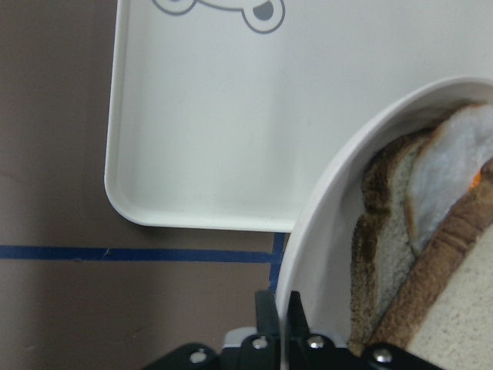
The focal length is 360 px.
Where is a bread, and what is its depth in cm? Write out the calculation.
Position in the image: (380, 230)
Opposite edges: (374, 326), (396, 140)
Apparent size = √((396 - 374)² + (326 - 140)²) = 187 px
Actual size ≈ 8.6 cm
Depth = focal length × actual size / apparent size = 360 × 8.6 / 187 = 16.6 cm
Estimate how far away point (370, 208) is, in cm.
16.8
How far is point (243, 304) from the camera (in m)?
0.306
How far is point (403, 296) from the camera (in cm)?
15.9
